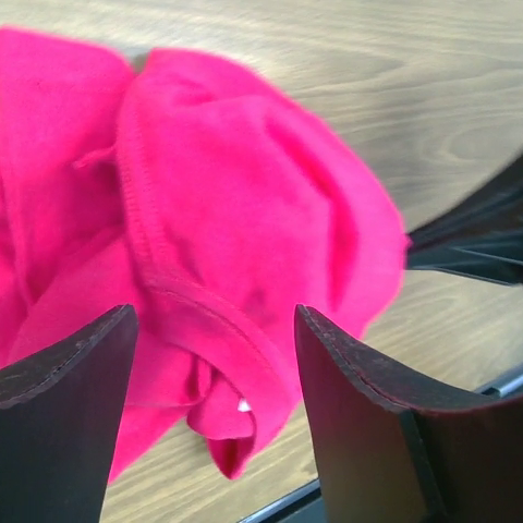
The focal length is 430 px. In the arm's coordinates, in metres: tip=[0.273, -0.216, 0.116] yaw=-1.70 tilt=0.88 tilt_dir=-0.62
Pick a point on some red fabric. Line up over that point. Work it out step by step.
Red fabric: at (177, 191)
Where the gripper would land: (182, 299)
Gap right in the image ≈ 0.000 m
Gap up in the image ≈ 0.043 m
Image right, in the arm's axes = (cos(yaw), sin(yaw)) = (cos(-1.70), sin(-1.70)) = (-0.129, -0.992)
Image up, in the arm's axes = (-sin(yaw), cos(yaw)) = (0.992, -0.129)
Move = gap right × image right + gap up × image up = 0.000 × (-0.129, -0.992) + 0.043 × (0.992, -0.129) = (0.043, -0.006) m
New position = tip + move = (0.273, -0.216) + (0.043, -0.006) = (0.316, -0.222) m
Distance to move = √(0.043² + (-0.006)²) = 0.043 m
Lined up before the move (within 0.02 m)? 0.043 ≥ 0.02, so no
